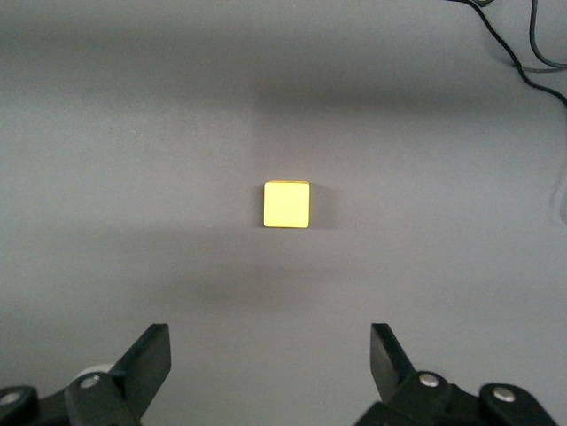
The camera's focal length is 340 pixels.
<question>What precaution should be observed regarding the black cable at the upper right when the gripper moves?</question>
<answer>The gripper should be kept clear of the cable so that it does not snag or pull it.</answer>
<question>From this vantage point, how far off is the block @ (287, 204), in inches? Reply in plain English.</question>
<answer>I'd say 15.0 inches.</answer>
<question>Please tell me the depth of the point at (204, 411) as seen from the camera. Measure in inches. Reply in plain English.</question>
<answer>Looks like 19.0 inches.</answer>
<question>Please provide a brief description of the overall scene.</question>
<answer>A small yellow block rests near the centre of a plain grey surface, with faint shadows to either side of it. Two black gripper fingers with metal fasteners extend into view from the lower corners, and a black cable curves through the upper right corner.</answer>
<question>How far away from the viewer does the point at (90, 184) sit, in inches? Reply in plain English.</question>
<answer>Somewhere near 17.5 inches.</answer>
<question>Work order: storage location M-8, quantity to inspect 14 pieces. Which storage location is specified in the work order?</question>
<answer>The specified storage location is M-8.</answer>
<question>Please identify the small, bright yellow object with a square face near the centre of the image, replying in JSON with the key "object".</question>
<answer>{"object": "block"}</answer>
